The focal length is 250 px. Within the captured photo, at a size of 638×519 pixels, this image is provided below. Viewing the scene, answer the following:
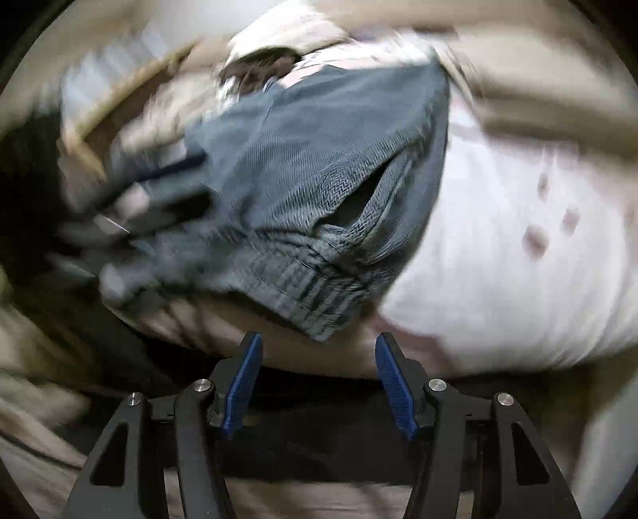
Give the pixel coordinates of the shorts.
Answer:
(319, 180)

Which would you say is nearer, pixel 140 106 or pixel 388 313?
pixel 388 313

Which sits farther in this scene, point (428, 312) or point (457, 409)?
point (428, 312)

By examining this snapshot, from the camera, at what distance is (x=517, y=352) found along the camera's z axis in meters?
0.11

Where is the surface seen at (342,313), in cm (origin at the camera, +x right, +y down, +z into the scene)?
(1.3, 2.3, 14.5)

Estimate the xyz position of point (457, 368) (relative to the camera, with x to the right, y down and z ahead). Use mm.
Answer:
(87, 60, 132)

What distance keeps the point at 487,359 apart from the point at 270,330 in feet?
0.49

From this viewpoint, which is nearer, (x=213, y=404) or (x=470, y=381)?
(x=213, y=404)

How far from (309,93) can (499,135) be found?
297mm

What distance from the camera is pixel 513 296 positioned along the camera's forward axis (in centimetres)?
10.6

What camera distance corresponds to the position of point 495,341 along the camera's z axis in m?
0.12

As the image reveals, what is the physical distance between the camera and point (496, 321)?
0.363ft

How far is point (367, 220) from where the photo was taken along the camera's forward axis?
13.7 cm

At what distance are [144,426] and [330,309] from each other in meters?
0.12

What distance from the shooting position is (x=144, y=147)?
19.54 inches

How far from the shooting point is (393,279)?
0.15m

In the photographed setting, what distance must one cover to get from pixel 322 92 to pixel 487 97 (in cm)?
25.8

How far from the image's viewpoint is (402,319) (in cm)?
13.9
